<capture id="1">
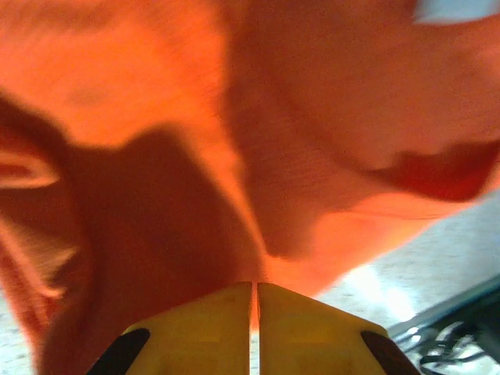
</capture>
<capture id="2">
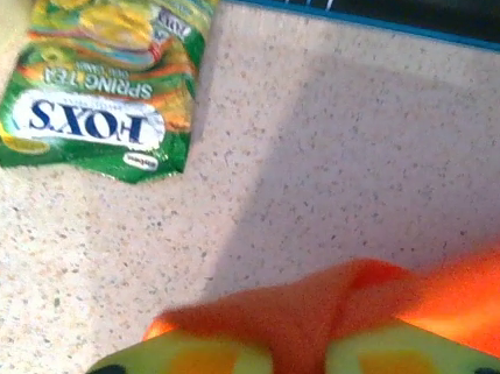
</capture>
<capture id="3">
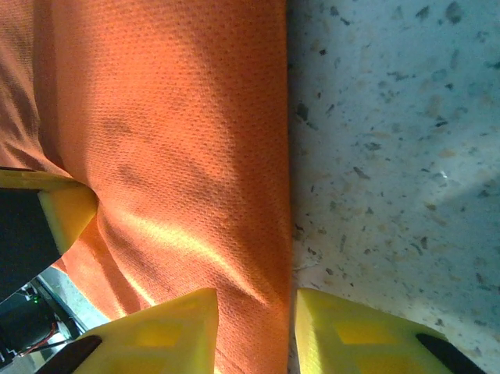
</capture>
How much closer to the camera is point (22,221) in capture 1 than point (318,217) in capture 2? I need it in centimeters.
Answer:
24.9 cm
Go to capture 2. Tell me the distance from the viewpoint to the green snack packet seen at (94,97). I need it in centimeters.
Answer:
around 31.5 cm
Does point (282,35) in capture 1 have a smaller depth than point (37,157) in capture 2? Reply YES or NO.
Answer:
YES
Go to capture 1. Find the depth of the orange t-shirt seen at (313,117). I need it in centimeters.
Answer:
around 11.3 cm
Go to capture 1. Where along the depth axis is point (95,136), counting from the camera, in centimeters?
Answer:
around 8.5 cm
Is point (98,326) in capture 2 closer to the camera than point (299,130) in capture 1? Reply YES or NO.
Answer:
NO
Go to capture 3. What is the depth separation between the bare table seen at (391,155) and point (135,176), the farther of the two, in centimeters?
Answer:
around 3.1 cm
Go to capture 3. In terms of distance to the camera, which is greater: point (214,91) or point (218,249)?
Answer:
point (218,249)
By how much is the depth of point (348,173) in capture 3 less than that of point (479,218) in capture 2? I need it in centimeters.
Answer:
26.3 cm
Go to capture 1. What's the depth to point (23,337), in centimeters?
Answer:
around 11.0 cm
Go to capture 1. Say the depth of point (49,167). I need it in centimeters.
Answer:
around 8.0 cm
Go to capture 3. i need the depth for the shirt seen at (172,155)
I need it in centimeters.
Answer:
around 8.3 cm
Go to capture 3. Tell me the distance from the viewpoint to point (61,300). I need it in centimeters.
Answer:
around 43.7 cm
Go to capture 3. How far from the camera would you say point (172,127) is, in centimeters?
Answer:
around 7.9 cm
